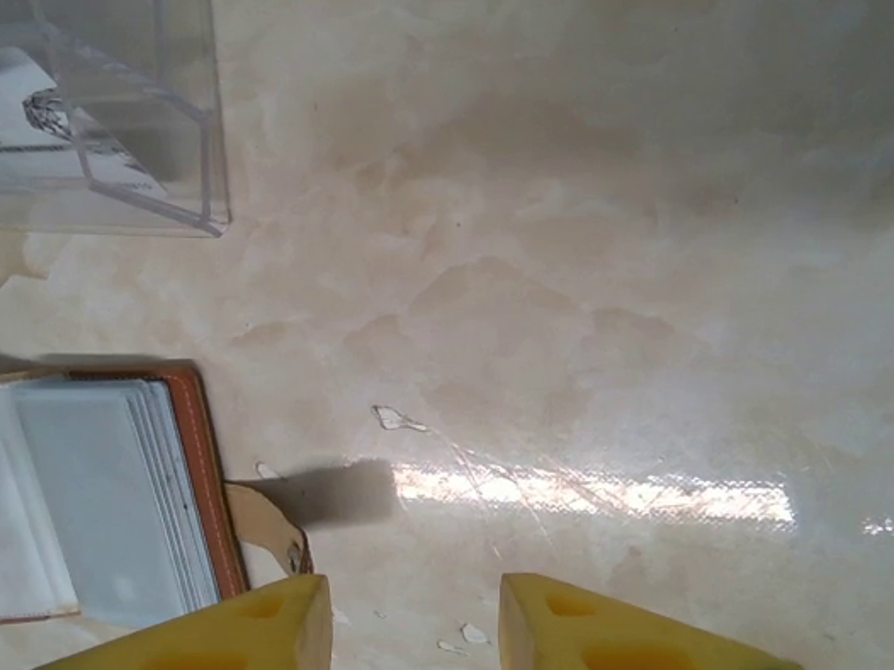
The wallet at pixel (39,493): left or right of the hand? Tell me briefly.
Should be left.
What is the depth gap between the gripper fingertips and the wallet at pixel (39,493), along the approach direction only? Measure in millimeters. Answer in a sentence.
That'd be 134 millimeters.
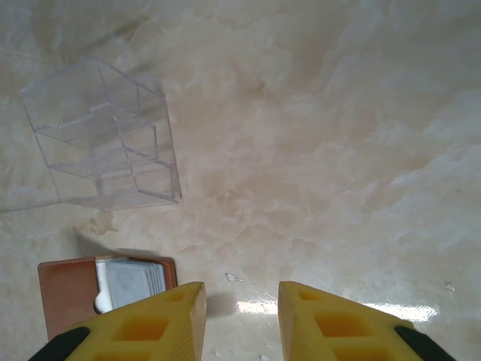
The wallet at pixel (69,283): left or right of the hand? Tell me briefly.
Should be left.
What is the depth gap between the gripper fingertips and the wallet at pixel (69,283), along the approach direction only? Measure in millimeters. Answer in a sentence.
That'd be 163 millimeters.
